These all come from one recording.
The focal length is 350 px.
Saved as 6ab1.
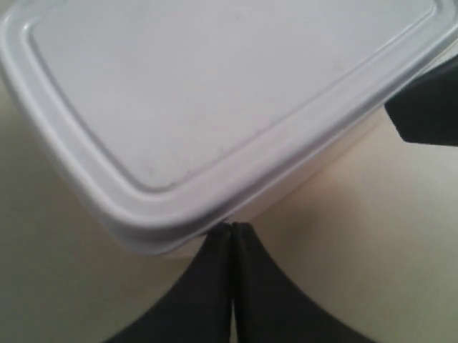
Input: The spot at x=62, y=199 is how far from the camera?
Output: 17.4 cm
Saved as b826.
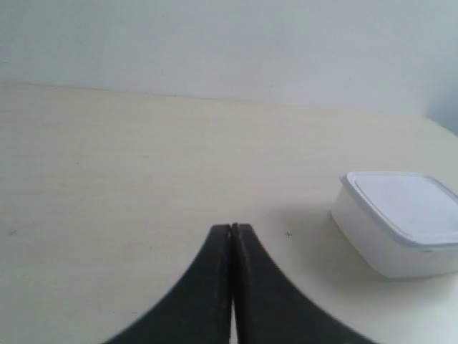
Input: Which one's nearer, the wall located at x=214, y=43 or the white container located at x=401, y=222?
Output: the white container
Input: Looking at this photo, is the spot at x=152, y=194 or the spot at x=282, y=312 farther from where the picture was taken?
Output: the spot at x=152, y=194
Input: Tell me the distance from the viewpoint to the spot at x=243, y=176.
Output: 51.4 cm
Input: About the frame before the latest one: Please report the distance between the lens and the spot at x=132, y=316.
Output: 15.0 cm
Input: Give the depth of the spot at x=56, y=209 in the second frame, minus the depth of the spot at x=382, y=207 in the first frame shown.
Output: 19.1 cm
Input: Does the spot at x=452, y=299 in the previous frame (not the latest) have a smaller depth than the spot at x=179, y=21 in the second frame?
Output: yes
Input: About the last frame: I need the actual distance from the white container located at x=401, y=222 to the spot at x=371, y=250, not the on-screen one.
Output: 4.8 cm
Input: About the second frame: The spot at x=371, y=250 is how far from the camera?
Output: 42.0 cm
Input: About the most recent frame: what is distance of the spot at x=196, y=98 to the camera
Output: 71.6 cm
